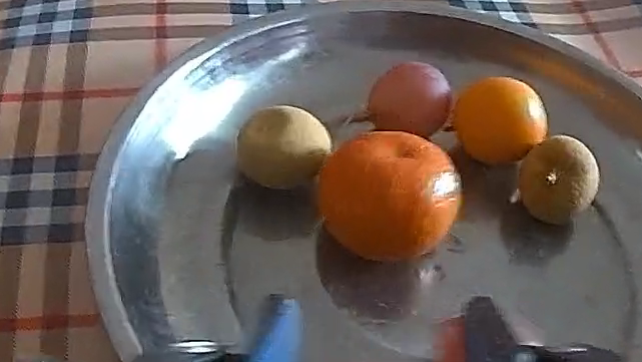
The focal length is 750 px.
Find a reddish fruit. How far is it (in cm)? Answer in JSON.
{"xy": [411, 97], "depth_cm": 26.5}
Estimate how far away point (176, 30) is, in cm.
29.7
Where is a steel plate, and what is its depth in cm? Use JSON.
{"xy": [131, 151], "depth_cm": 21.8}
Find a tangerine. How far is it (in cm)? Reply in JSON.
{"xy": [389, 195], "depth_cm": 21.7}
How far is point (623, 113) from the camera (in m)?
0.282
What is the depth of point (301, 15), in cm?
28.0
